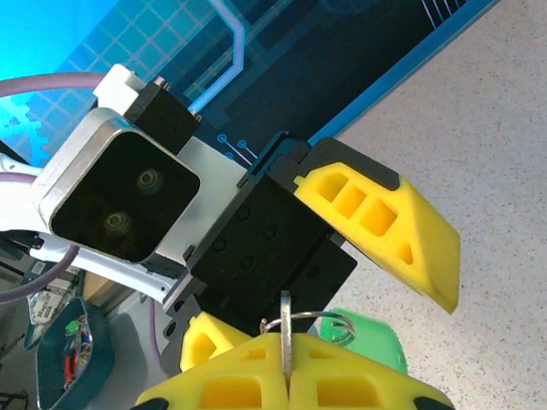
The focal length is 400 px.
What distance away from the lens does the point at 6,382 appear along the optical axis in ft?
9.448

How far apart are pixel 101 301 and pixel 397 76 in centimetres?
83.9

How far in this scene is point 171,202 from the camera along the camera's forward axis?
0.475 feet

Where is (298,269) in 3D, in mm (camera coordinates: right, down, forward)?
(11, 30, 181)

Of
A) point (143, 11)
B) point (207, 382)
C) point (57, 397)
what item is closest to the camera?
point (207, 382)

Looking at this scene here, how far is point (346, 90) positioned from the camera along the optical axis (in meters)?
0.786

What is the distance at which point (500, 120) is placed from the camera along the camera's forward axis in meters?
0.547

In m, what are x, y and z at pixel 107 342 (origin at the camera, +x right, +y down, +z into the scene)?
(-0.350, 0.289, 0.830)

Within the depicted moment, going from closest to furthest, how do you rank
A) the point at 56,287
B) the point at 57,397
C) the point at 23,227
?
the point at 23,227
the point at 57,397
the point at 56,287

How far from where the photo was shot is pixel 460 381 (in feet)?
1.330

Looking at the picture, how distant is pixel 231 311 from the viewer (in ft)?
0.567

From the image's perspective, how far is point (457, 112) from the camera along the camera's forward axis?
1.976 ft

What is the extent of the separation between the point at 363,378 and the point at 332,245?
0.369ft

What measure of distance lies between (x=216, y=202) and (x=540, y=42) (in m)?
0.630

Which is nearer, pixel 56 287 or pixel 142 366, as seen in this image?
pixel 142 366

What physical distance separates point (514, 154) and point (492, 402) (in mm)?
308

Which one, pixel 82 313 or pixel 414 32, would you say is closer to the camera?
pixel 414 32

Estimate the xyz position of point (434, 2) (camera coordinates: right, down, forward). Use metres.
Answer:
(0.303, -0.381, 0.728)

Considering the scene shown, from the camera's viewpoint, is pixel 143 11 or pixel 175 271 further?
pixel 143 11

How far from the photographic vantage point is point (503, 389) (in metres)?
0.378

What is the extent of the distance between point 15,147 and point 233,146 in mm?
377

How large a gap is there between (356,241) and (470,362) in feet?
1.229

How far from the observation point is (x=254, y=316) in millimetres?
178
